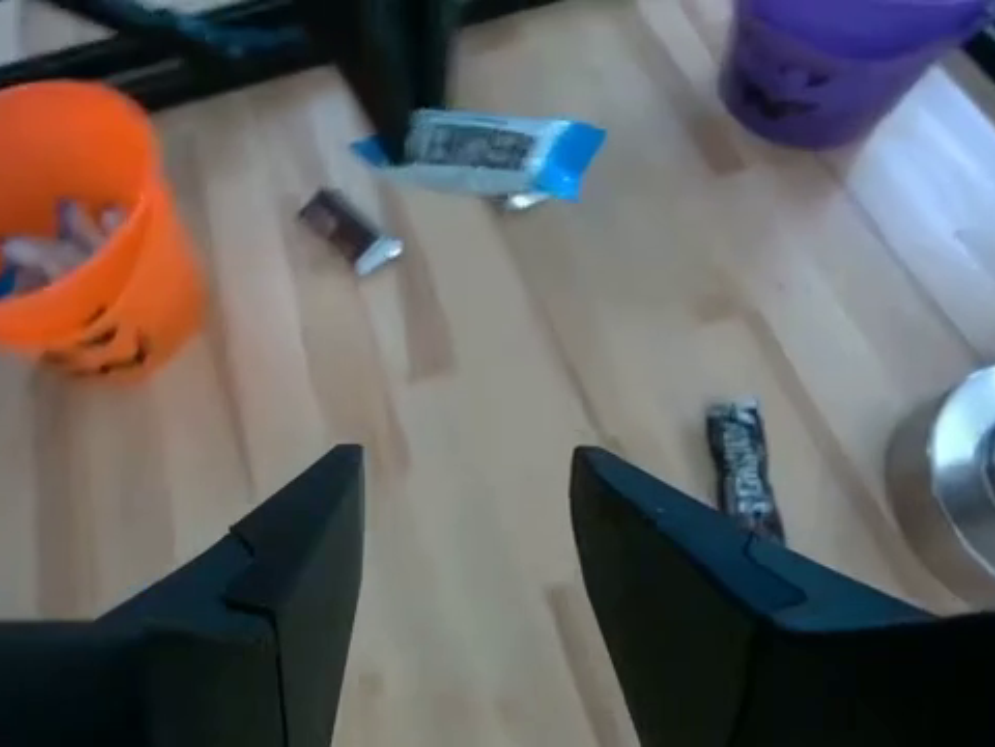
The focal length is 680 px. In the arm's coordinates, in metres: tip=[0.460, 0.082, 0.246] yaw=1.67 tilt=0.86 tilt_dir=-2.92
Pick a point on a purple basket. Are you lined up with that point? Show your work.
Purple basket: pixel (828, 61)
Where the gripper would land if lowered vertically: (514, 649)
Error right in the picture ≈ 0.190 m
Error up in the picture ≈ 0.287 m
Picture right, in the arm's axes = (cos(yaw), sin(yaw)) = (cos(1.67), sin(1.67)) = (-0.099, 0.995)
Picture up, in the arm's axes = (-sin(yaw), cos(yaw)) = (-0.995, -0.099)
Move = error right · picture right + error up · picture up = 0.190 · (-0.099, 0.995) + 0.287 · (-0.995, -0.099) = (-0.304, 0.161) m
Goal = tip + move = (0.460, 0.082) + (-0.304, 0.161) = (0.156, 0.243) m
Distance to move = √((-0.304)² + 0.161²) = 0.344 m
Lined up (within 0.02 m)? 0.344 ≥ 0.02, so no
